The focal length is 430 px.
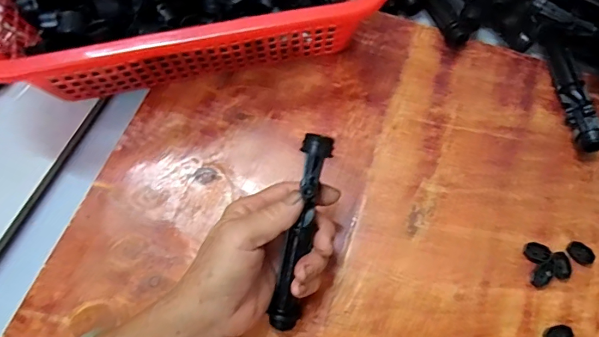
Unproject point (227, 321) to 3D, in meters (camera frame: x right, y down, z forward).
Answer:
(-0.046, 0.101, 0.290)

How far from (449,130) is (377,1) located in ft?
0.441

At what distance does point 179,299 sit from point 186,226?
9.6 centimetres

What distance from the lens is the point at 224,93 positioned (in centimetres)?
42.2

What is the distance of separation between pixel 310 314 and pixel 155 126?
0.715 feet

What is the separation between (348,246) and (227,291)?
11.4 cm

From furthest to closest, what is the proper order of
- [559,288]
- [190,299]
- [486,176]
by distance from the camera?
[486,176] > [559,288] > [190,299]

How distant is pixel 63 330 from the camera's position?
34.4 centimetres

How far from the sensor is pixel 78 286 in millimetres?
355

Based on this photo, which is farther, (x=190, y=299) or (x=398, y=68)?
(x=398, y=68)

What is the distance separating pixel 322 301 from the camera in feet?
1.126

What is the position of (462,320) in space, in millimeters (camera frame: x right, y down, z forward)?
(129, 121, 328)

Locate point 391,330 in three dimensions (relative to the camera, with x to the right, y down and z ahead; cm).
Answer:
(7.2, 12.6, 33.0)

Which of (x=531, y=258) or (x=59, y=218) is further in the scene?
(x=59, y=218)

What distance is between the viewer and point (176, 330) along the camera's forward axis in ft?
0.941

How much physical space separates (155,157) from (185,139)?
0.098 ft

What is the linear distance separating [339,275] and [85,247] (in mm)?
205

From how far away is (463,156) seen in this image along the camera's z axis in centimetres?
38.2

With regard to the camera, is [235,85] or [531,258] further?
[235,85]

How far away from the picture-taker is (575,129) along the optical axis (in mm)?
379

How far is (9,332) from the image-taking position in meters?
0.344

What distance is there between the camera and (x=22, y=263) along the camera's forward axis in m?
0.389

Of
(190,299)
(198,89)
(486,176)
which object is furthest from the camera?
(198,89)
